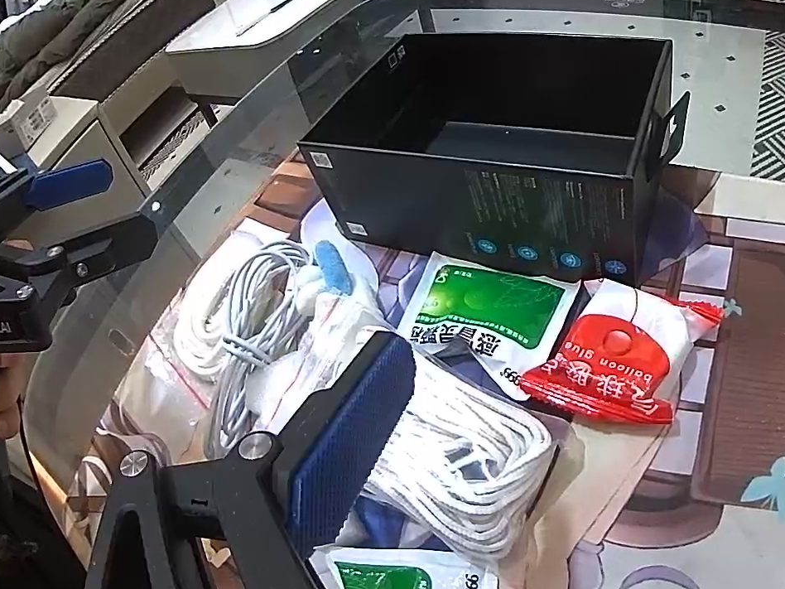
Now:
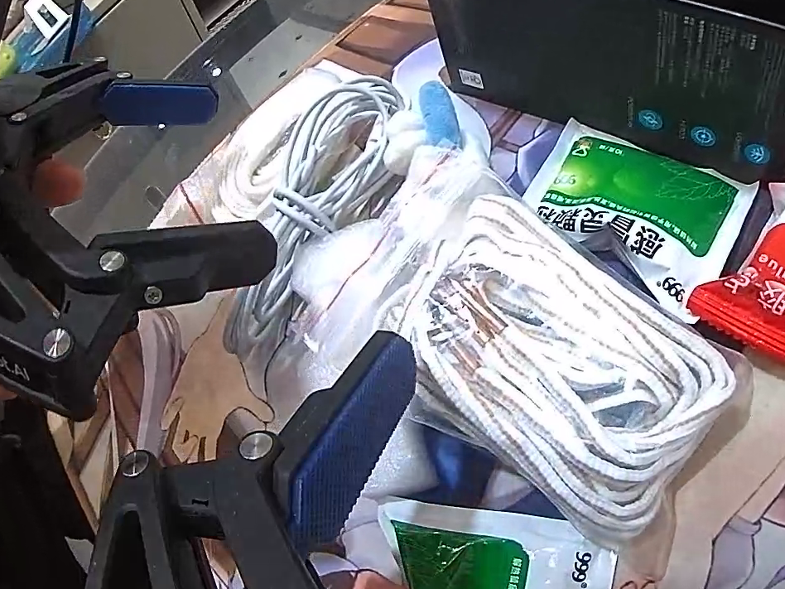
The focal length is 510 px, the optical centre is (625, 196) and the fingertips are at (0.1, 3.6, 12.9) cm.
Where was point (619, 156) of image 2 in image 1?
[469, 279]
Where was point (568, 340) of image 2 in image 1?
[429, 422]
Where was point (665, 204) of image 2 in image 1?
[501, 312]
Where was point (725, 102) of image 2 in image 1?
[532, 227]
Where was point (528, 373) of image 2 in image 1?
[403, 446]
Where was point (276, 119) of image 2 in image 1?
[217, 276]
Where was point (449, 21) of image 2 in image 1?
[329, 189]
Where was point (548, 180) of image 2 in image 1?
[418, 305]
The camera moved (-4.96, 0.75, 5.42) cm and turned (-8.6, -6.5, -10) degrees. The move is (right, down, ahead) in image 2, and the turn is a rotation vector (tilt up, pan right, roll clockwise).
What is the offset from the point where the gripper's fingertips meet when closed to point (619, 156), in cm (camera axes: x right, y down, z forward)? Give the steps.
Same point in image 1: (469, 279)
Lens distortion: too large to triangulate
Estimated depth ≈ 19.7 cm
Right of the camera = (x − centre x) × depth ÷ focal length = (619 − 625) × 19.7 ÷ 510 = -0.2 cm
Down from the camera = (y − centre y) × depth ÷ focal length = (156 − 196) × 19.7 ÷ 510 = -1.5 cm
Offset = (right, down, depth) − fingertips = (-0.2, -1.5, 19.7) − (0.1, 3.6, 12.9) = (-0.3, -5.1, 6.8) cm
If I closed now, would that point be between the fingertips? no
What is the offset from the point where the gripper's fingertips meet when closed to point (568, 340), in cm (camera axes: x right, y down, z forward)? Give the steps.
Same point in image 1: (429, 422)
Lens distortion: too large to triangulate
Estimated depth ≈ 12.8 cm
Right of the camera = (x − centre x) × depth ÷ focal length = (568 − 625) × 12.8 ÷ 510 = -1.4 cm
Down from the camera = (y − centre y) × depth ÷ focal length = (340 − 196) × 12.8 ÷ 510 = 3.6 cm
Offset = (right, down, depth) − fingertips = (-1.4, 3.6, 12.8) − (0.1, 3.6, 12.9) = (-1.5, 0.0, -0.1) cm
If I closed now, would that point be between the fingertips? yes
